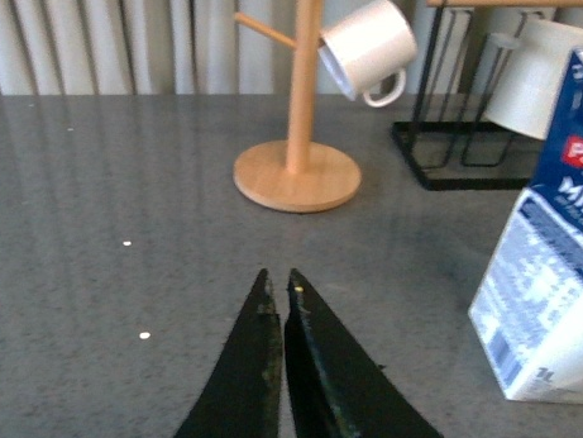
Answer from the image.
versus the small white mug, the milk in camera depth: closer
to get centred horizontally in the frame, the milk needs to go left.
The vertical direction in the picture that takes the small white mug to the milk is down.
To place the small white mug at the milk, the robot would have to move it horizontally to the right in the image.
